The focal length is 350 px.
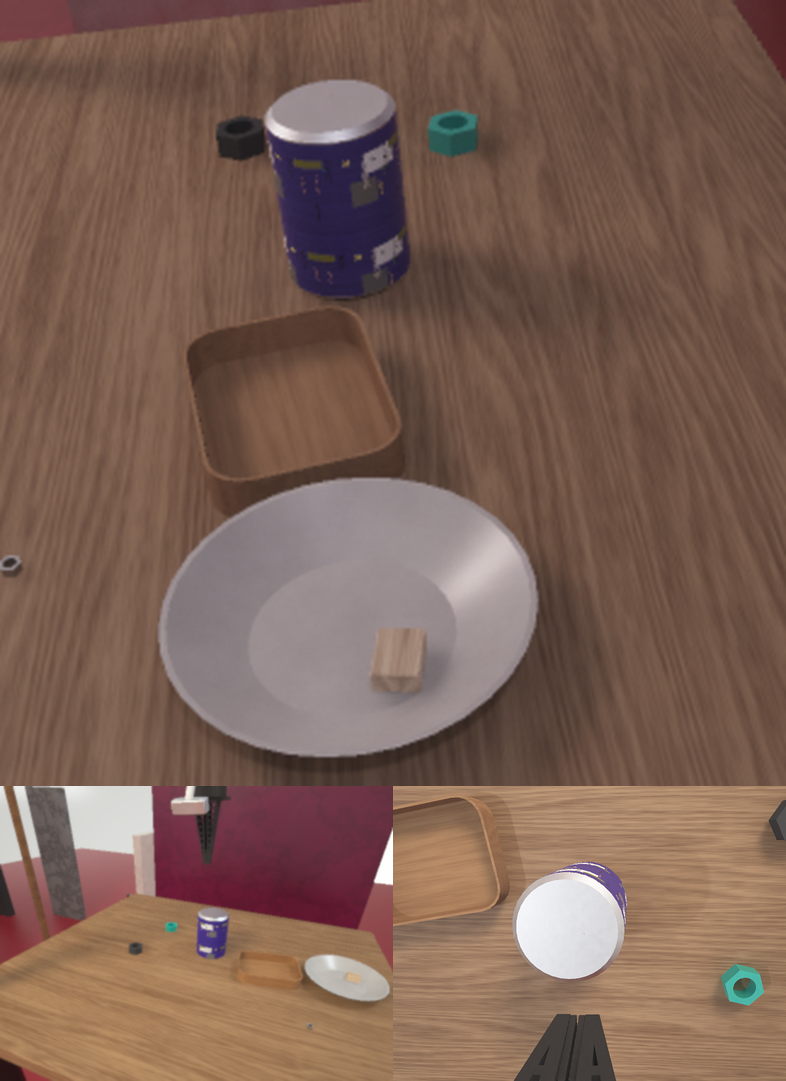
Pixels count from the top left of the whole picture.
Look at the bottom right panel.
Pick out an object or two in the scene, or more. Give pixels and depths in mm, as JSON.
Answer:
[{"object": "can", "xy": [572, 922], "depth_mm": 221}, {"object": "tray", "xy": [426, 860], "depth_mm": 334}, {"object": "nut", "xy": [747, 992], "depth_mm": 325}]

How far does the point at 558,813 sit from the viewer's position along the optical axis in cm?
31.1

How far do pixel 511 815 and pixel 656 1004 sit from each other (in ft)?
0.75

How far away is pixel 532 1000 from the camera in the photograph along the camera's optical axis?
36.4 centimetres

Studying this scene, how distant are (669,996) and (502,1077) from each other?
20.8cm

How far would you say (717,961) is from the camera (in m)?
0.33

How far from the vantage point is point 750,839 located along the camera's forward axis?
297 millimetres

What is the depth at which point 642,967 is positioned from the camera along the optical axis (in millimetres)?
340

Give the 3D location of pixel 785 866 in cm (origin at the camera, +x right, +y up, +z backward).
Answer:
(17.3, 6.0, -29.9)

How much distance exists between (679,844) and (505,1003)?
235 millimetres

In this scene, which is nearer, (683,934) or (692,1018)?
(683,934)

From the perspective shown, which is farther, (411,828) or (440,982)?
(440,982)

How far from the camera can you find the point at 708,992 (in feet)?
1.11

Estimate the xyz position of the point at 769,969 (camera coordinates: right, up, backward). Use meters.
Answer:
(0.173, -0.035, -0.325)

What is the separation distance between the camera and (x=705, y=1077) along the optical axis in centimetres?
36.4

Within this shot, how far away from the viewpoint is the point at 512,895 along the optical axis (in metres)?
0.34

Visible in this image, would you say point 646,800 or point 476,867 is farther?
point 476,867

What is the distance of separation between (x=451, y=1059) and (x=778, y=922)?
37.1 centimetres
